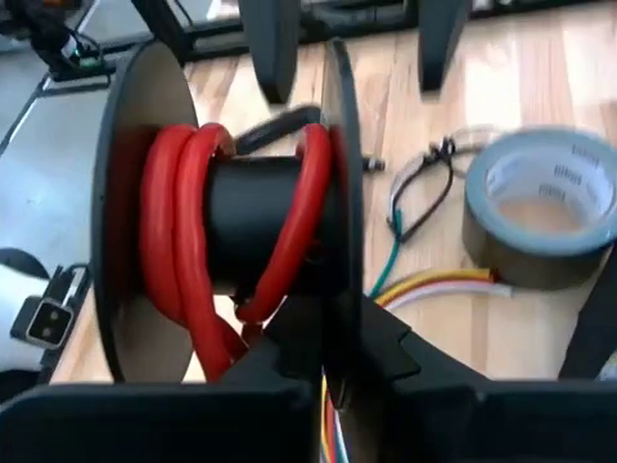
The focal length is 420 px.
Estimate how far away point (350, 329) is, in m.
0.075
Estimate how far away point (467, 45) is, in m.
0.475
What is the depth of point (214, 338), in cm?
8.7
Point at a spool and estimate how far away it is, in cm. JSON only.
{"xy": [250, 181], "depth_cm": 9.7}
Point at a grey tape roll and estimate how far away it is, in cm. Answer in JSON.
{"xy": [550, 162], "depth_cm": 32.1}
